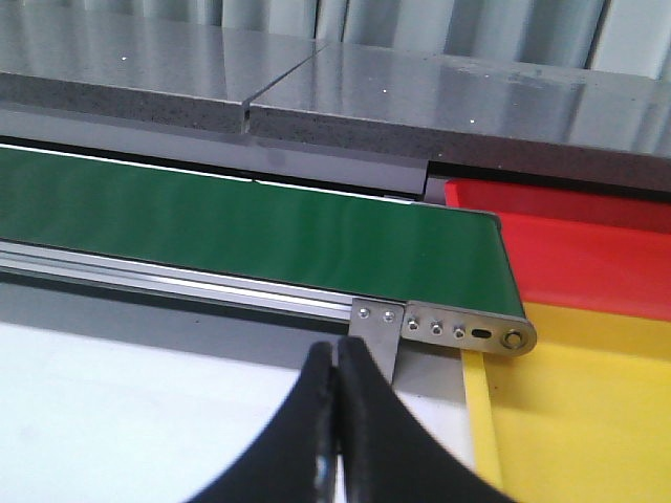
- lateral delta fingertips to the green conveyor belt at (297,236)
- Left by 3.1cm.
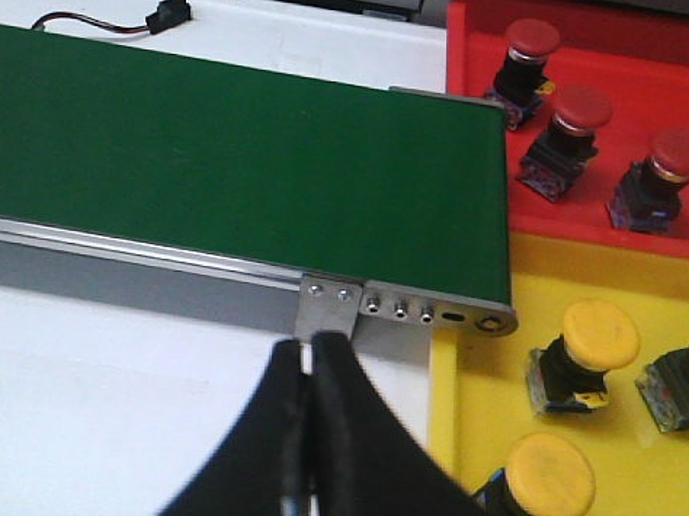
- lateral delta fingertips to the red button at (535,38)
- Right by 15.4cm.
